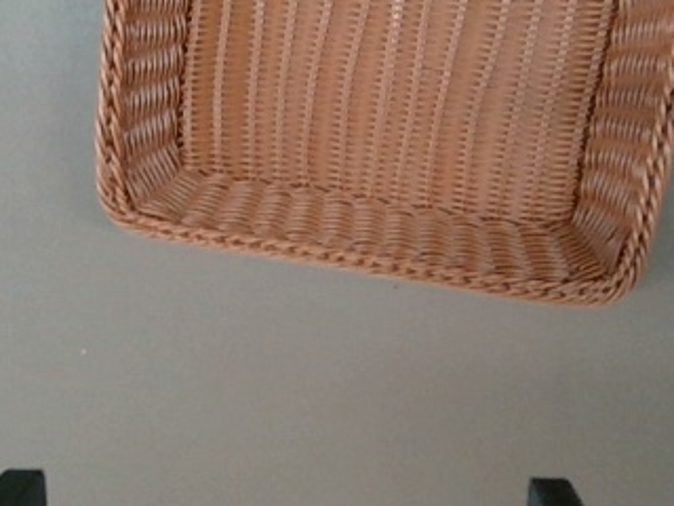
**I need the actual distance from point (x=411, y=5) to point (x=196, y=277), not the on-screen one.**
24.1 centimeters.

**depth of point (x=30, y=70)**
56.0 centimeters.

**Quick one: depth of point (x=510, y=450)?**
60.1 centimeters.

